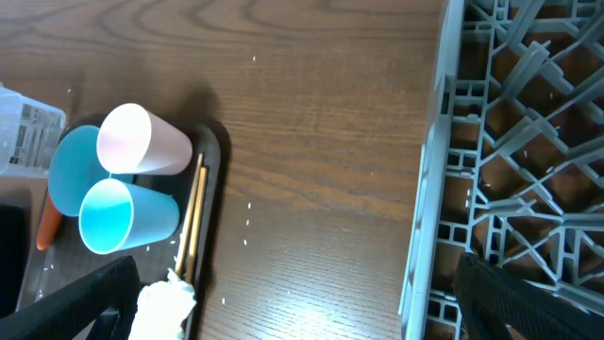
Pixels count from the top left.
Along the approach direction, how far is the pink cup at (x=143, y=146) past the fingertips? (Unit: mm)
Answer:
228 millimeters
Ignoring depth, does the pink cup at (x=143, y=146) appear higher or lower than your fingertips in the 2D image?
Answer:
higher
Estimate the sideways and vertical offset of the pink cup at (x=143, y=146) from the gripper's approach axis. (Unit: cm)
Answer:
16.5 centimeters to the left; 4.1 centimeters down
